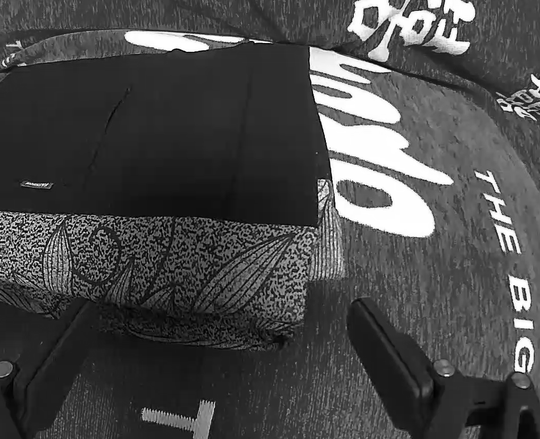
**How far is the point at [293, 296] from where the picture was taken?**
Roughly 12.0 cm

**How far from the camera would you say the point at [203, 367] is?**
Roughly 15.4 cm

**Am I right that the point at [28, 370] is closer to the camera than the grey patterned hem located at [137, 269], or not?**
Yes

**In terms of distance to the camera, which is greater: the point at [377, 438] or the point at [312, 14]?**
The point at [312, 14]

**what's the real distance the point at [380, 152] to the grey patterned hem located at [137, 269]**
Roughly 20.7 cm

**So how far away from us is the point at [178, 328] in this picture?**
Roughly 15.1 cm

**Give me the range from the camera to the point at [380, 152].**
Roughly 24.8 cm

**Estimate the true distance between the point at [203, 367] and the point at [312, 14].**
Roughly 32.9 cm

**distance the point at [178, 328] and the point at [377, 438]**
Roughly 13.0 cm

